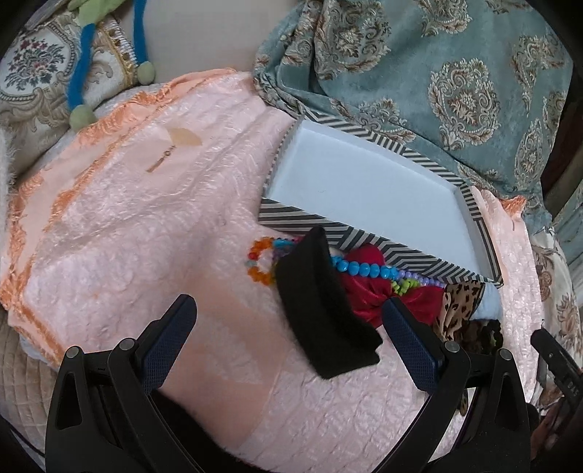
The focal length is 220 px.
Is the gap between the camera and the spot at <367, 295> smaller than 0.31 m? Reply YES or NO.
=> YES
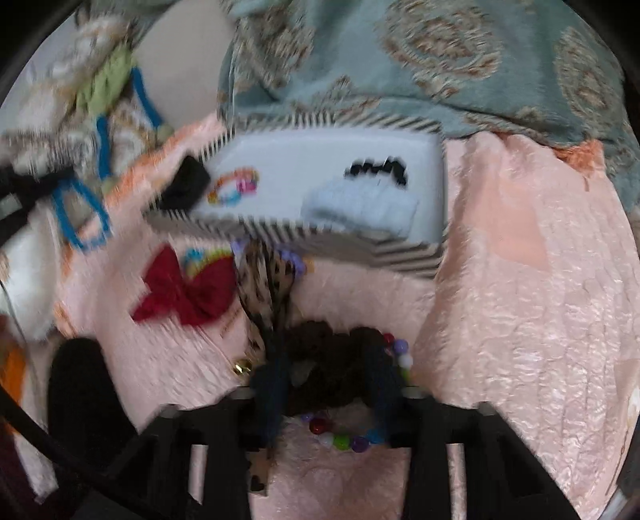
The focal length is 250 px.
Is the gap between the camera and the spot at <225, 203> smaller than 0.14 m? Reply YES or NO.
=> NO
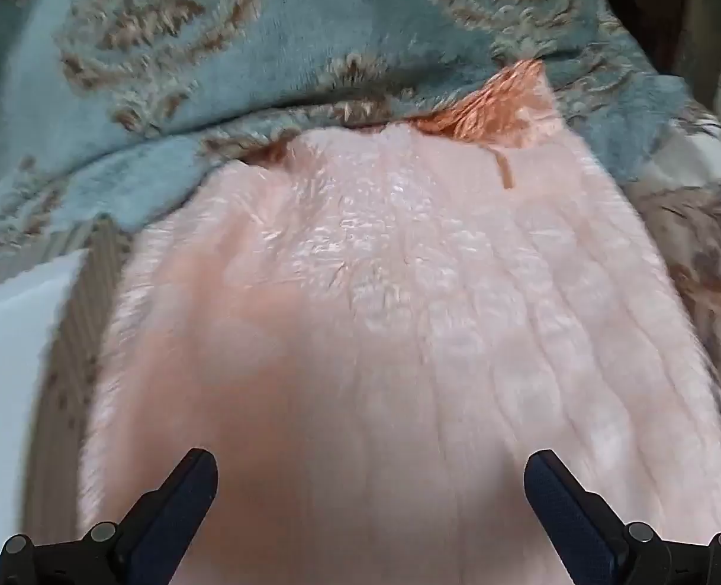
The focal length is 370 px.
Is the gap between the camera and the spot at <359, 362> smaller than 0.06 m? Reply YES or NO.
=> NO
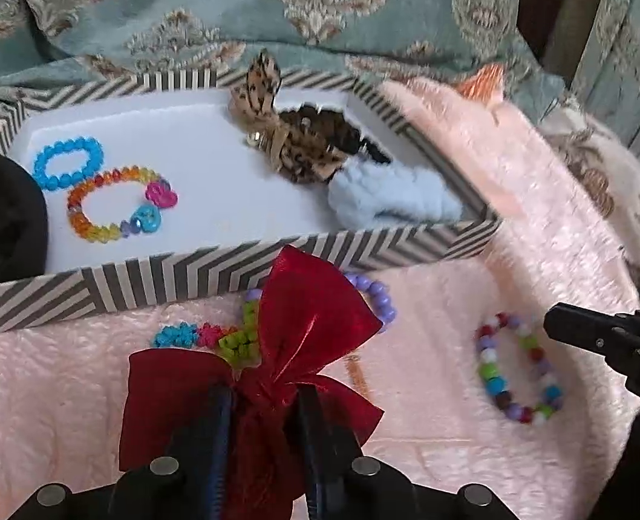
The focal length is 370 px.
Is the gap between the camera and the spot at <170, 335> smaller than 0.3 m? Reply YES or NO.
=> YES
